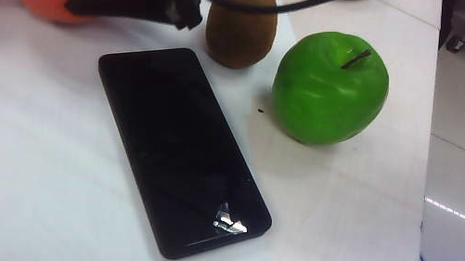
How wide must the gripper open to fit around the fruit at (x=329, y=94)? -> Roughly 3.1 in.
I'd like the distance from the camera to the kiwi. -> Roughly 12.9 in.
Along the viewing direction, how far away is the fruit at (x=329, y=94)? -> Roughly 11.3 in.
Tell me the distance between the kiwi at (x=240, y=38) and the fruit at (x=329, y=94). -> Roughly 3.4 in.
